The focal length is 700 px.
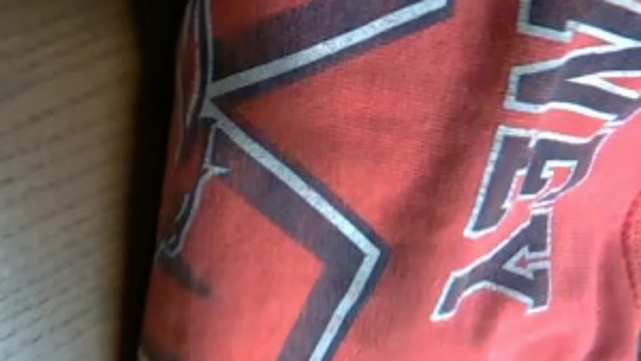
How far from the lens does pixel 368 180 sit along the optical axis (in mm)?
120

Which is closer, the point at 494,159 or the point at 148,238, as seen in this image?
the point at 494,159

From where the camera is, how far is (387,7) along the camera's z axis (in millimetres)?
111

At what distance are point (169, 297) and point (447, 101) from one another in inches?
2.41

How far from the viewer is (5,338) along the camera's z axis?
4.85 inches

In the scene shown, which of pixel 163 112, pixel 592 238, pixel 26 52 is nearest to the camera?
pixel 26 52

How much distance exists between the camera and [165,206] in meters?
0.13

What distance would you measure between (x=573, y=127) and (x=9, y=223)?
0.10 m

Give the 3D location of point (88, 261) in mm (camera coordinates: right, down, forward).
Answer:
(-46, 16, 134)

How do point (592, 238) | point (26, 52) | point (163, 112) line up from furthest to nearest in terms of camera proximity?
point (592, 238) → point (163, 112) → point (26, 52)

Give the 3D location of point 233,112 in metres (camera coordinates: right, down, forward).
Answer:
(-0.015, -0.011, 0.114)

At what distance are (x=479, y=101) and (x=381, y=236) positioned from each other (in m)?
0.03

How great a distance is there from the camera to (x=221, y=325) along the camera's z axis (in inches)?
5.00

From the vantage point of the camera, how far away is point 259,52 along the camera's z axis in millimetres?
110

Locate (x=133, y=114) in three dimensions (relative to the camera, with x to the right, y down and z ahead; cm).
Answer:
(-3.6, -1.3, 13.0)

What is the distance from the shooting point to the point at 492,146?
0.12 metres

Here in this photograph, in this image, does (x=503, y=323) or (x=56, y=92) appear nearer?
(x=56, y=92)

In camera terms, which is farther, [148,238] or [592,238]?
[592,238]

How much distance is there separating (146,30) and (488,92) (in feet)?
0.20

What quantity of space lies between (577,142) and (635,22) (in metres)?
0.02

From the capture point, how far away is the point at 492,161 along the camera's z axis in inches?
4.90

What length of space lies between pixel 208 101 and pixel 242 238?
25 millimetres

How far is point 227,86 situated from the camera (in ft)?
0.37
